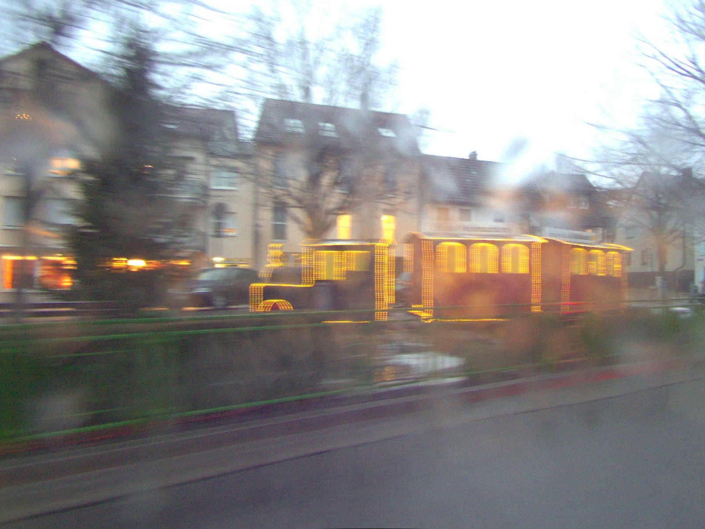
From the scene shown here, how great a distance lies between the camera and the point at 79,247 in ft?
38.2

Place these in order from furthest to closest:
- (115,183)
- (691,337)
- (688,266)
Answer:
(688,266), (115,183), (691,337)

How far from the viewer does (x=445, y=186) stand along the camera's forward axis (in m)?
29.0

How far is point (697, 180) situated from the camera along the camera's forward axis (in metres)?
10.5

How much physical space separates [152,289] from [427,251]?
7.34 meters

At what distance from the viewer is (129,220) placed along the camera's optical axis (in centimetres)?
1108

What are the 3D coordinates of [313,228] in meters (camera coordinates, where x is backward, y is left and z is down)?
(-14.38, 1.28, -1.15)

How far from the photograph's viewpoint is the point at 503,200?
29586 millimetres

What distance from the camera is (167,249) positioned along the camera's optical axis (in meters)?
12.3

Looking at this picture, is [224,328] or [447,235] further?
[447,235]

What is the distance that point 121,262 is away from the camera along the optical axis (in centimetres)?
1203

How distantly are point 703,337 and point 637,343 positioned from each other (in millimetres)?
2020

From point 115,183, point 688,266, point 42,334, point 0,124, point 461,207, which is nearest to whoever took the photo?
point 42,334

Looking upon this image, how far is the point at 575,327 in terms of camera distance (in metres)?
6.64

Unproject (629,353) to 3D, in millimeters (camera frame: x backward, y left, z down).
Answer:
(-7030, -4658, 1430)

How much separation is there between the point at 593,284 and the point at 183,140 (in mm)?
11162

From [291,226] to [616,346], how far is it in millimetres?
20869

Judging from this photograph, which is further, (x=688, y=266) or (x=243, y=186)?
(x=688, y=266)

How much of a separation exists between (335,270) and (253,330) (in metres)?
5.88

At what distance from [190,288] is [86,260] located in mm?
4348

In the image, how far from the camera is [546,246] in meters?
11.6

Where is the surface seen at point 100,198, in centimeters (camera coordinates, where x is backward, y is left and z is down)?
(-1087, 608, -154)
